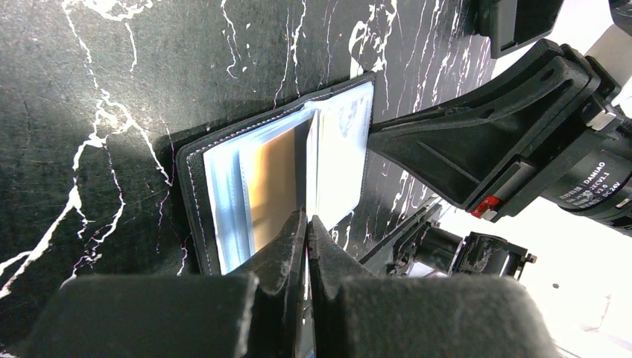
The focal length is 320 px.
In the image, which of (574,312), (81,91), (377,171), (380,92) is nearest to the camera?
(81,91)

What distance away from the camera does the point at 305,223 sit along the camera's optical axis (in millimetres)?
139

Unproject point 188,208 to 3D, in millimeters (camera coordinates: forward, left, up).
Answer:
(128, 49, -10)

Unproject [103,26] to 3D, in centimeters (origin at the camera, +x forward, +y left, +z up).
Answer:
(9.0, 5.8, 4.4)

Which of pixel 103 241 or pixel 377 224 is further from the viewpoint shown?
pixel 377 224

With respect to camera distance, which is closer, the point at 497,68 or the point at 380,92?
the point at 380,92

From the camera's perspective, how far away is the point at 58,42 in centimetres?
8.3

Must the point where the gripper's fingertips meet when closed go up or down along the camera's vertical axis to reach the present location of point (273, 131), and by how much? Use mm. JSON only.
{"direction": "up", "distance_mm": 41}

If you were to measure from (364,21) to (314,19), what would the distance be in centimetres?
5.2

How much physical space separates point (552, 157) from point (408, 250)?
318 millimetres

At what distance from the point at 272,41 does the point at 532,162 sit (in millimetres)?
158

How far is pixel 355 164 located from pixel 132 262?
0.151m

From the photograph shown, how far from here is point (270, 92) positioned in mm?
152

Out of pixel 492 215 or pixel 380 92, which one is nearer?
pixel 492 215

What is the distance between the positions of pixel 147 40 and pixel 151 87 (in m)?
0.014

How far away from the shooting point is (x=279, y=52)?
5.81 inches

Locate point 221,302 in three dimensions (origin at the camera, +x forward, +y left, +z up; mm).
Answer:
(33, 9, -12)

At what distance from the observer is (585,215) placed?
0.648 feet

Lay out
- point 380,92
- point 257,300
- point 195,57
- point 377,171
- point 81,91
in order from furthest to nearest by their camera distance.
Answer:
point 377,171 → point 380,92 → point 195,57 → point 81,91 → point 257,300

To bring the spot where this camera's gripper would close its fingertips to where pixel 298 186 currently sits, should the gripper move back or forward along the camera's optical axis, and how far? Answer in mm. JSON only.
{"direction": "forward", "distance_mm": 28}

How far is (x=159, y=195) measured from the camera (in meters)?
0.122

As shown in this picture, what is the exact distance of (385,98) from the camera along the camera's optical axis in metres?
0.256

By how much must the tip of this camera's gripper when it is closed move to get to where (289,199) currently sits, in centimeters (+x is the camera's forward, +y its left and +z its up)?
(2.5, 0.9, 0.8)

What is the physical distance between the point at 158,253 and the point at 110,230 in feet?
0.078

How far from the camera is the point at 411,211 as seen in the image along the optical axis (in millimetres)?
447

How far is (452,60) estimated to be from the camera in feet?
1.203

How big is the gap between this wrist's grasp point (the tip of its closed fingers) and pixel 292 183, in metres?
0.029
